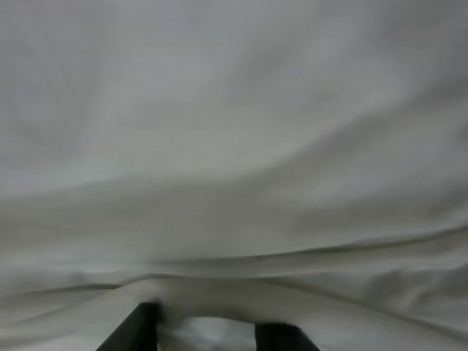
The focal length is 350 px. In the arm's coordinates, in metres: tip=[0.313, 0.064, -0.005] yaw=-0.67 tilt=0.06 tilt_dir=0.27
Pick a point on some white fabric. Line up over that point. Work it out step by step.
White fabric: at (287, 148)
Where the gripper would land: (213, 308)
Gap right in the image ≈ 0.018 m
Gap up in the image ≈ 0.045 m
Image right, in the arm's axes = (cos(yaw), sin(yaw)) = (cos(-0.67), sin(-0.67)) = (0.784, -0.621)
Image up, in the arm's axes = (-sin(yaw), cos(yaw)) = (0.621, 0.784)
Move = gap right * image right + gap up * image up = 0.018 * (0.784, -0.621) + 0.045 * (0.621, 0.784) = (0.042, 0.024) m
Goal = tip + move = (0.313, 0.064) + (0.042, 0.024) = (0.355, 0.088) m
Length of the move = sqrt(0.042^2 + 0.024^2) = 0.048 m
Lined up already (within 0.02 m)? 0.048 >= 0.02, so no
